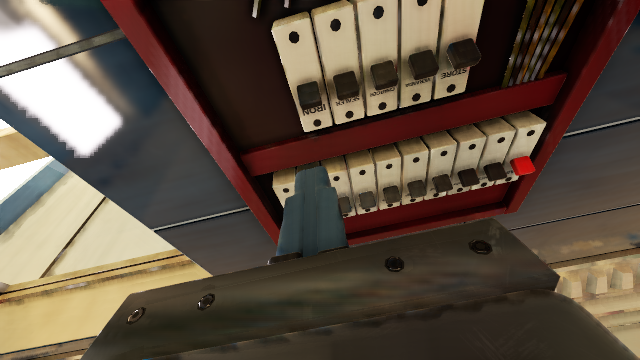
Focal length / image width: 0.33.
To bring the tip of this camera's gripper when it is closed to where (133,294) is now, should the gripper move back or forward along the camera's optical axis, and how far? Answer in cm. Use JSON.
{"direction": "back", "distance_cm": 8.3}

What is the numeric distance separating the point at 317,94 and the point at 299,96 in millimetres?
13

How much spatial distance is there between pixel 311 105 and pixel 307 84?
16 mm

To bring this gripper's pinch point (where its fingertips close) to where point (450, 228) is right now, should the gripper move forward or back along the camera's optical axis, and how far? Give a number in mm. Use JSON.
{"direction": "back", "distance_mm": 91}

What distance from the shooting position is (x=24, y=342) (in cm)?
60.3

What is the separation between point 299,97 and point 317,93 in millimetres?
13

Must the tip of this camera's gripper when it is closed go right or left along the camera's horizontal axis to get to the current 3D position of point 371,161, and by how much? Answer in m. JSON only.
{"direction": "right", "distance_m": 0.055}

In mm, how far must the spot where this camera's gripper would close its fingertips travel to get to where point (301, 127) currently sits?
83

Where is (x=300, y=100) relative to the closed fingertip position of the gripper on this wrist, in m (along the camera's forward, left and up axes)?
(0.008, 0.010, 0.057)

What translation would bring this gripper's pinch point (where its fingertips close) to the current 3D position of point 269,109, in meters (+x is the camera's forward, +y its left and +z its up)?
(0.049, 0.041, 0.063)

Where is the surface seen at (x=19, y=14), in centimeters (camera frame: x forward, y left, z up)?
(14.7, 19.3, 10.6)

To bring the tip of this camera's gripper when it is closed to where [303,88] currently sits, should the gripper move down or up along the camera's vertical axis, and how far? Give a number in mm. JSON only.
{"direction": "up", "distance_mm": 66}

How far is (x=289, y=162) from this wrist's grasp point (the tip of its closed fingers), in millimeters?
89

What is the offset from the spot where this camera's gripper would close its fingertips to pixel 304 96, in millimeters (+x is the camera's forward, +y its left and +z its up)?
(8, 7, 59)

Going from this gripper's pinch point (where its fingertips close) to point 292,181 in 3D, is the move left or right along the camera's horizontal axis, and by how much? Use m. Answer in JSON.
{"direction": "left", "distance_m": 0.024}

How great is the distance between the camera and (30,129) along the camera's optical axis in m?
0.198

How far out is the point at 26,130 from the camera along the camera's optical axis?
0.650ft

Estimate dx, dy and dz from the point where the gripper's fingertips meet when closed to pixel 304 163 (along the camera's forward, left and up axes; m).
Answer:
(0.085, 0.012, 0.018)

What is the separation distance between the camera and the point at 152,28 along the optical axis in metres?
0.142

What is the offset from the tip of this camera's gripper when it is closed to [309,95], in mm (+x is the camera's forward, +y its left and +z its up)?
(7, 3, 60)
